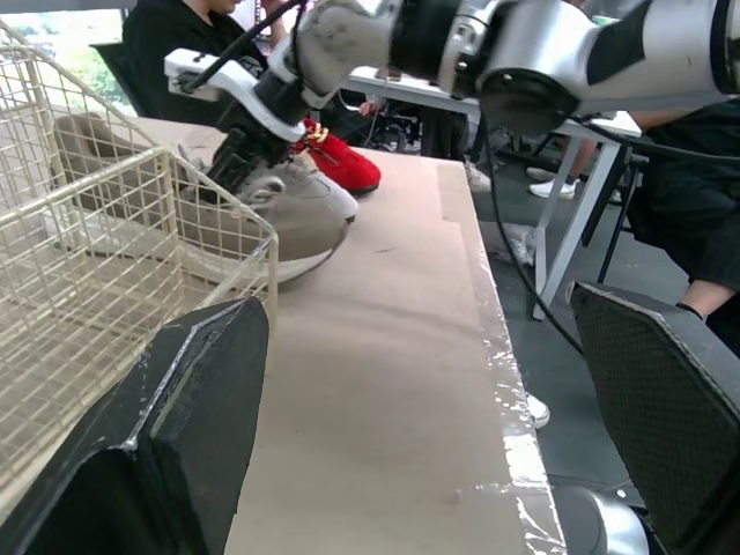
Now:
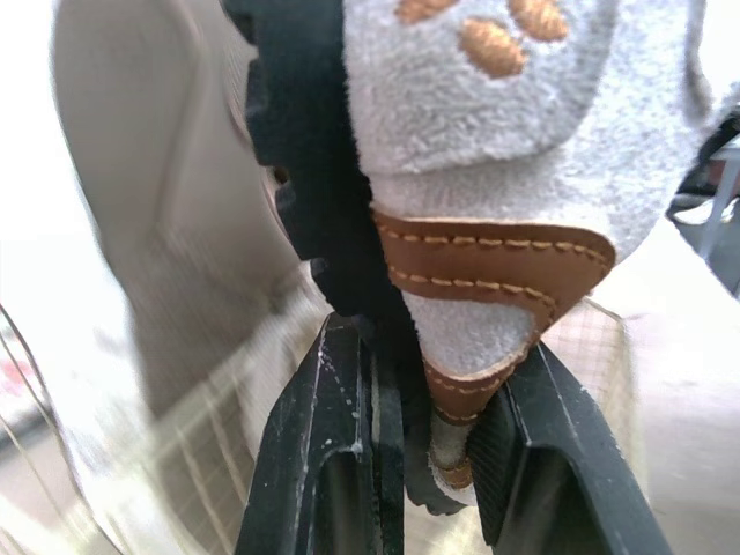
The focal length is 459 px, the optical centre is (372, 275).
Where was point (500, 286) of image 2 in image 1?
moved
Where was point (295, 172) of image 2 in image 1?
moved
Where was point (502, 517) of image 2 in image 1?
on the gripper
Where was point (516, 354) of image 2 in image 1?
moved
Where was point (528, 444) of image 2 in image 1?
moved
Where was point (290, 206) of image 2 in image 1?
moved
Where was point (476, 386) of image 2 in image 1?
moved
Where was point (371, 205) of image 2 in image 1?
moved
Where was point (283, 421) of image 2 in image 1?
on the gripper
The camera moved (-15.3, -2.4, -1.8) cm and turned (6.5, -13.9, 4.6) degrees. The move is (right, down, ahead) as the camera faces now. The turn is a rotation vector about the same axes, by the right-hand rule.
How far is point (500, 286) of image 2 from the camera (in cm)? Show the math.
Match in image 1: it moved, so can't triangulate
Estimated depth ≈ 5.7 cm
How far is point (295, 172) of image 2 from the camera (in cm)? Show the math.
Match in image 1: it moved, so can't triangulate
Estimated depth ≈ 6.1 cm
